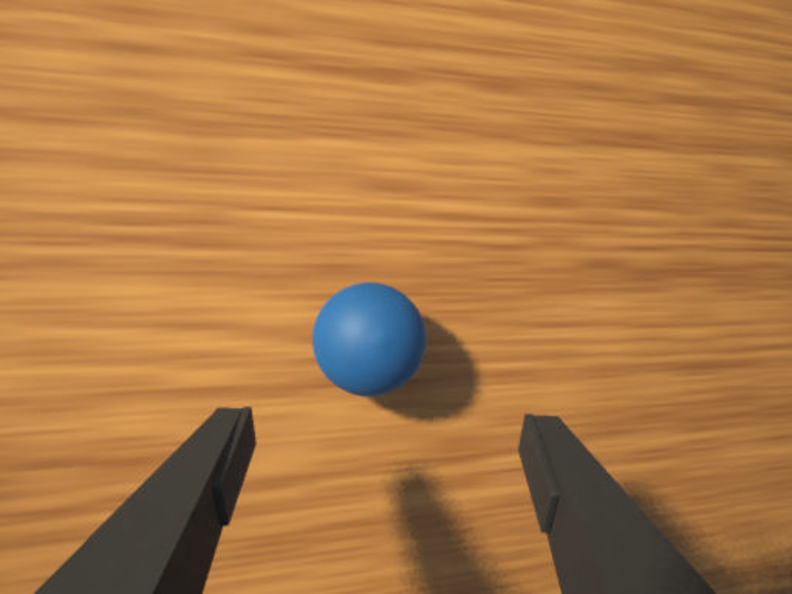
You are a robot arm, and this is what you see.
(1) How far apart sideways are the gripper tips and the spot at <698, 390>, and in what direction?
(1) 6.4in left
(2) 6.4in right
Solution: (2)
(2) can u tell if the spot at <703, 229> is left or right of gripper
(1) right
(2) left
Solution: (1)
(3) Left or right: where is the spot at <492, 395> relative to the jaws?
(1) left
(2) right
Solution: (2)
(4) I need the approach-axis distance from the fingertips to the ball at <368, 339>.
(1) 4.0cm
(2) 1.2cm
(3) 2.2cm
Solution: (1)
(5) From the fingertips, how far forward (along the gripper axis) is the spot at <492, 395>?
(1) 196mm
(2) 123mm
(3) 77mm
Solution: (3)
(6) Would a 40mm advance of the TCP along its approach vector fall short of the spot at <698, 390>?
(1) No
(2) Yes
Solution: (2)
